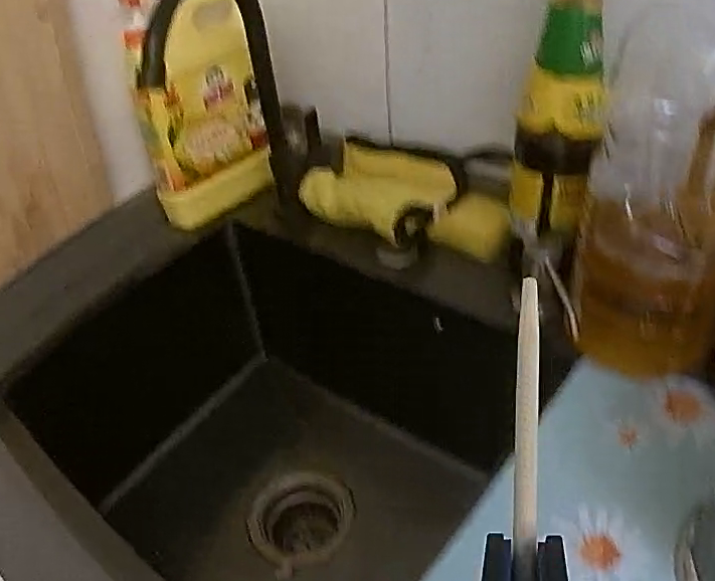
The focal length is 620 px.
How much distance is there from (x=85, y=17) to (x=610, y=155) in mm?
498

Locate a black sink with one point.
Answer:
[239, 452]

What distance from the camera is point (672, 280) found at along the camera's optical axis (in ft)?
1.18

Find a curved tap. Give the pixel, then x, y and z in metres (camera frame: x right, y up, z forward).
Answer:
[260,56], at (-0.096, 0.212, 0.534)

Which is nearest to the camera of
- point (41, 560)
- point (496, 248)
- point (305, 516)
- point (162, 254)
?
point (41, 560)

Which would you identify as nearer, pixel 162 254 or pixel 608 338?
pixel 608 338

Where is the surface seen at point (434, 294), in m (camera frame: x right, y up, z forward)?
(0.064, -0.003, 0.516)

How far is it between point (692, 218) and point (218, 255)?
0.48 metres

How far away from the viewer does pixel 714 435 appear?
36.0 centimetres

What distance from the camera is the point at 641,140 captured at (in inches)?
14.80

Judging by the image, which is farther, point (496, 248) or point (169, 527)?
point (169, 527)

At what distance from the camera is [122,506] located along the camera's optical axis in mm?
613

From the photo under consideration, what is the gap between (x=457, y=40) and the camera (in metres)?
0.53

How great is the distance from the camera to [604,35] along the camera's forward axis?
1.422ft

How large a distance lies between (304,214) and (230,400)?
0.768 ft

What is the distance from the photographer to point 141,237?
63.5 cm

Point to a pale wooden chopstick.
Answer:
(526, 412)

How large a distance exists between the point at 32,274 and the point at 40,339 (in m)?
0.06

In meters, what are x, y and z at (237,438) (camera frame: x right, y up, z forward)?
(-0.137, -0.157, 0.668)

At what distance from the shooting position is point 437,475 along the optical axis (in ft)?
1.95
